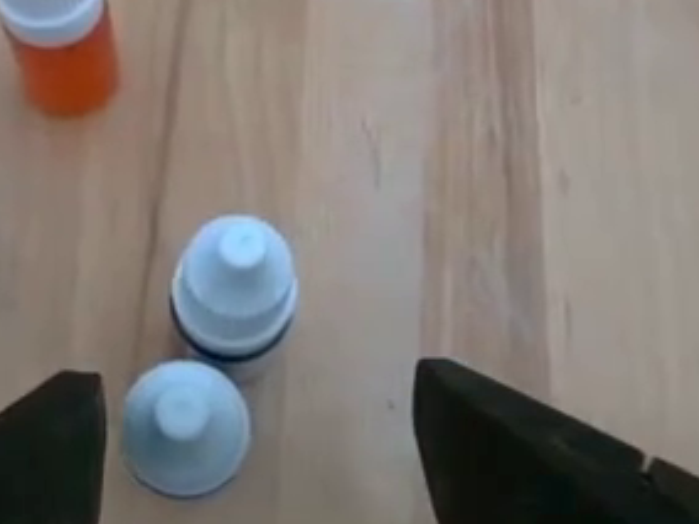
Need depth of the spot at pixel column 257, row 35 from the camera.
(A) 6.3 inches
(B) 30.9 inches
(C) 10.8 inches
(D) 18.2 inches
(A)

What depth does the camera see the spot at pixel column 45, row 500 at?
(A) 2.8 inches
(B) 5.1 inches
(A)

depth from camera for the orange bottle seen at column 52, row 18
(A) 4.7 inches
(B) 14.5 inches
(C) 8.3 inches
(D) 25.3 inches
(A)

